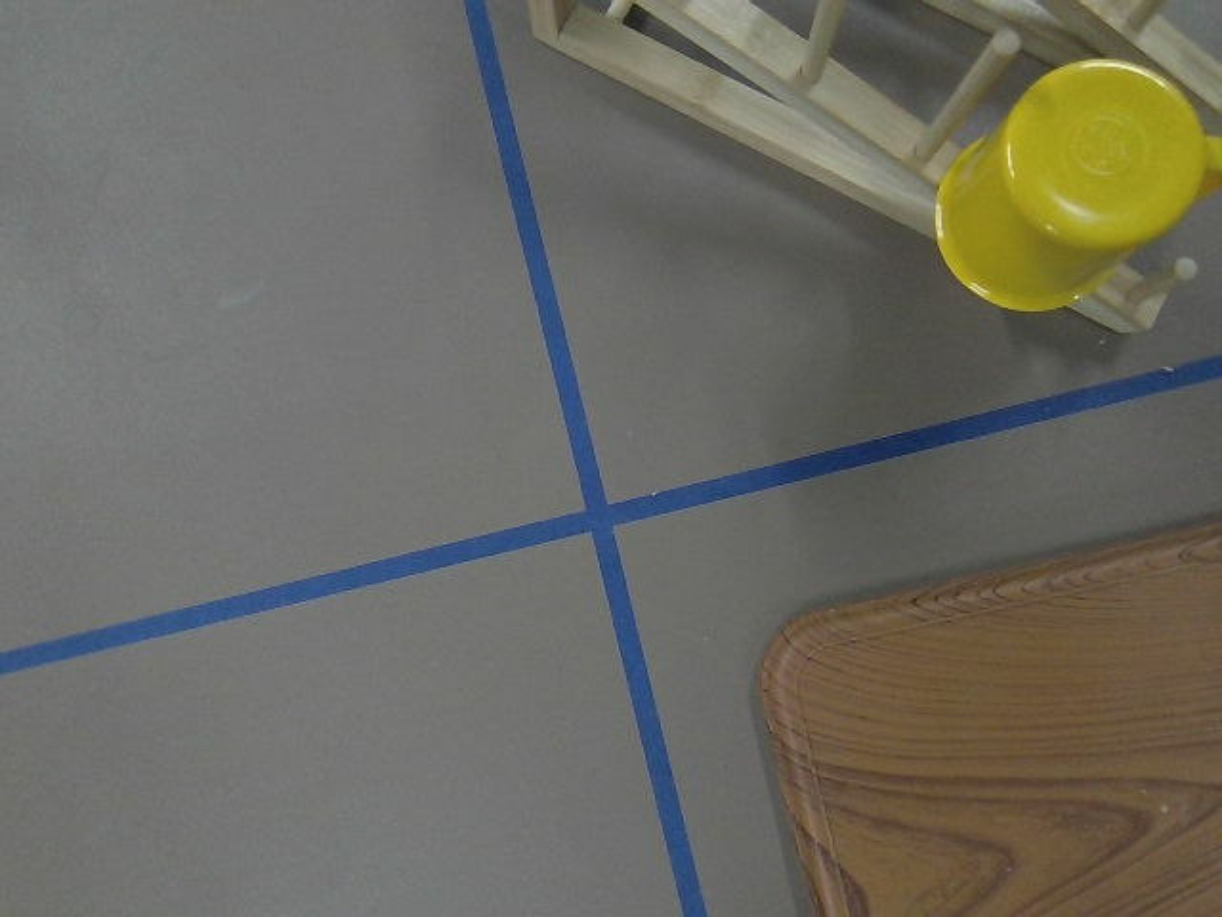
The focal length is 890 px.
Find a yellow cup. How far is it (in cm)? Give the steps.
Pixel: (1100, 157)
Edge pixels: (1011, 113), (1128, 254)
Size in the image = sqrt((1128 - 1011)^2 + (254 - 113)^2) = 183 px
Actual size: about 6.0 cm
Depth = focal length * actual size / size in the image = 890 * 6.0 / 183 = 29.2 cm
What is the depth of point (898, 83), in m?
0.41
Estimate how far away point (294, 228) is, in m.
0.42
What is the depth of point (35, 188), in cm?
42.6
